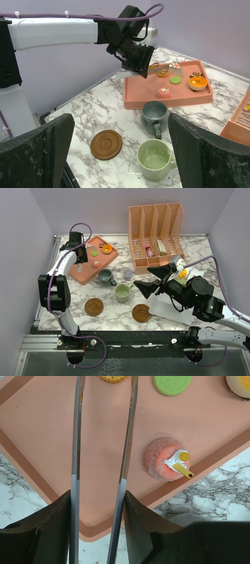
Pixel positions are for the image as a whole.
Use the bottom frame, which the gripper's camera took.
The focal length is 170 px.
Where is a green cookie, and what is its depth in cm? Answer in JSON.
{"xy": [172, 384], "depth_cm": 19.7}
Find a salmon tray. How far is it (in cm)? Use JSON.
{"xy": [37, 434], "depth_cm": 21.9}
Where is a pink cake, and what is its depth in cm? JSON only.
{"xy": [164, 458], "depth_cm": 19.5}
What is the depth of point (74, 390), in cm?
20.6
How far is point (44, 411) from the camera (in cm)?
21.2
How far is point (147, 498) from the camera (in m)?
0.231
